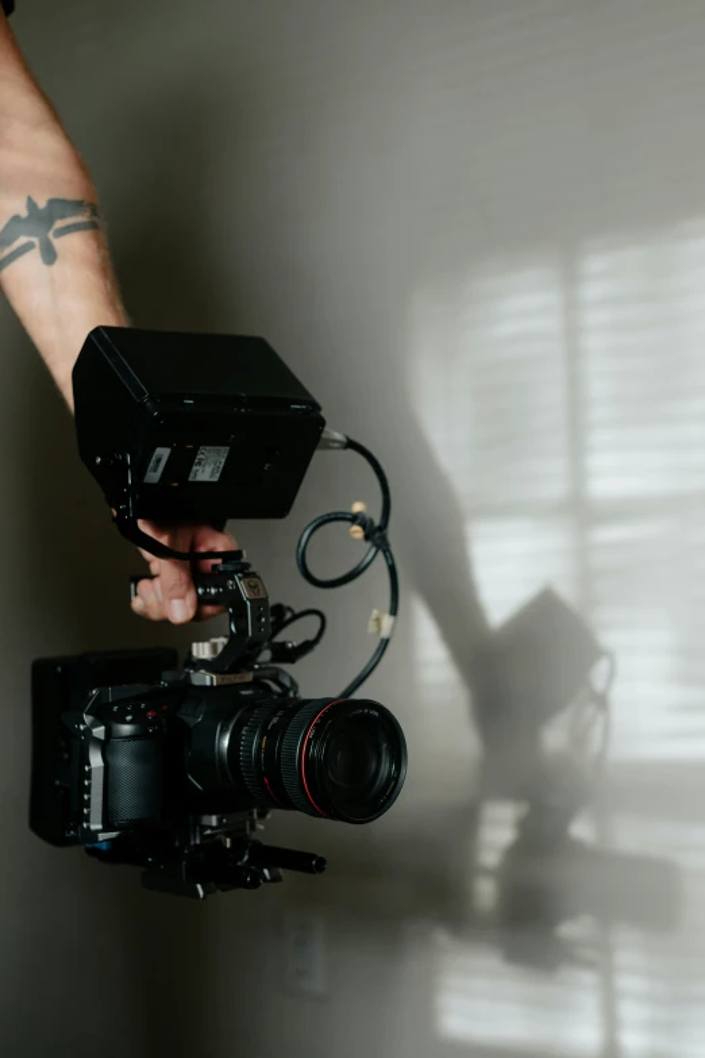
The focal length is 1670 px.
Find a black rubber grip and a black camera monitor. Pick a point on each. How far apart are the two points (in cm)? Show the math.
Black rubber grip: pixel (134, 780), depth ~ 114.6 cm
Black camera monitor: pixel (192, 424), depth ~ 114.6 cm
Difference in the image plane ~ 24.7 cm
Depth difference = 114.6 - 114.6 = 0.0 cm
Straight-line distance = sqrt(difference in the image plane**2 + depth difference**2) = sqrt(24.7**2 + 0.0**2) = 24.7 cm
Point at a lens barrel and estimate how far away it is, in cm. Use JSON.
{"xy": [319, 757], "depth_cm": 109.3}
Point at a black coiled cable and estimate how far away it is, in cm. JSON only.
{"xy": [374, 549], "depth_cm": 132.0}
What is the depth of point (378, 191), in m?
1.515
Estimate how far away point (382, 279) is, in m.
1.513
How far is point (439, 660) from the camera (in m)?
1.467
